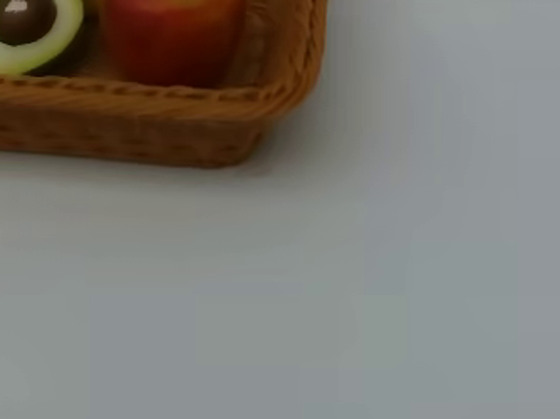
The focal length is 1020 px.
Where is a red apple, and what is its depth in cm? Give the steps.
Location: (171, 7)
Endpoints: (101, 10), (243, 10)
Size in pixels = 243 - 101 = 142 px
Physical size ~ 7.7 cm
Distance from the camera = focal length * physical size / size in pixels = 1020 * 7.7 / 142 = 55.3 cm
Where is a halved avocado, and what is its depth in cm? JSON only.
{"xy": [15, 17], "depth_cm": 56.5}
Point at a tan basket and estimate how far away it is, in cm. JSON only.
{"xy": [36, 126], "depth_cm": 54.1}
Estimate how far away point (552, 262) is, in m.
0.520
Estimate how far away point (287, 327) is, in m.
0.489
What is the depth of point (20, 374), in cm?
46.9
